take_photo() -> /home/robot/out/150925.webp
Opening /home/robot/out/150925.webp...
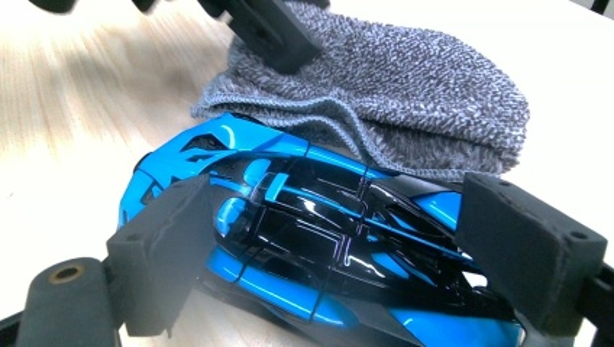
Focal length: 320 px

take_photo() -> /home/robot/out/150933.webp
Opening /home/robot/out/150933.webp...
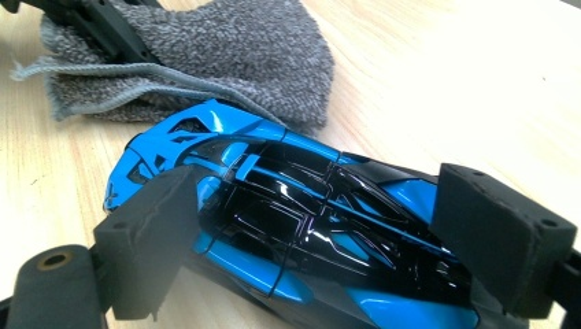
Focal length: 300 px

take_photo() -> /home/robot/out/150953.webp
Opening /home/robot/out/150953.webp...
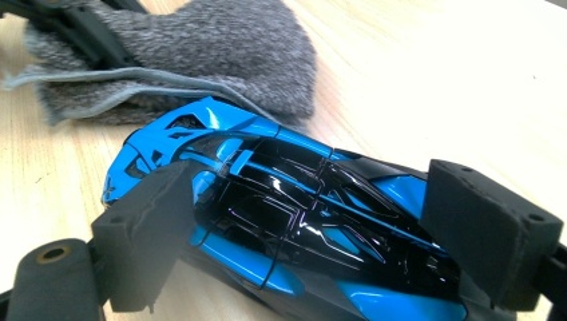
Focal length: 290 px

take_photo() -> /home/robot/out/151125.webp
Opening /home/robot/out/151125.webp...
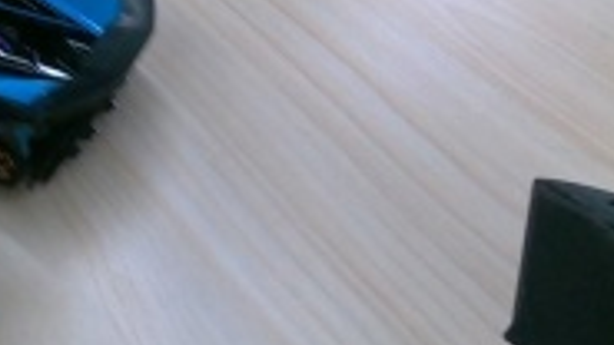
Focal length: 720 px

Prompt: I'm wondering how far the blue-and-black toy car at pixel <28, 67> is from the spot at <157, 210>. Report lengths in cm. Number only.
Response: 5.1

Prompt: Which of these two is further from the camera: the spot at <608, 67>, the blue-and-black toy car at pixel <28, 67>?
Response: spot at <608, 67>

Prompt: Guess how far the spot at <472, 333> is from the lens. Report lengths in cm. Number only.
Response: 18.5

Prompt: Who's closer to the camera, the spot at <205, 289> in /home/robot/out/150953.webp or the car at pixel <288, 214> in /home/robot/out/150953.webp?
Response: car at pixel <288, 214> in /home/robot/out/150953.webp

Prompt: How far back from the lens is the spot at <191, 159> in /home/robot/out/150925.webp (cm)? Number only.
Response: 12.2

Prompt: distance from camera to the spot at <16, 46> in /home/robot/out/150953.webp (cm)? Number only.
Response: 20.5

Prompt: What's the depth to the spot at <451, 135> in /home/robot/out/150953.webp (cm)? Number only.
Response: 16.2

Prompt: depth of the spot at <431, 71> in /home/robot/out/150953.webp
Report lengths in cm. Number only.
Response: 19.8

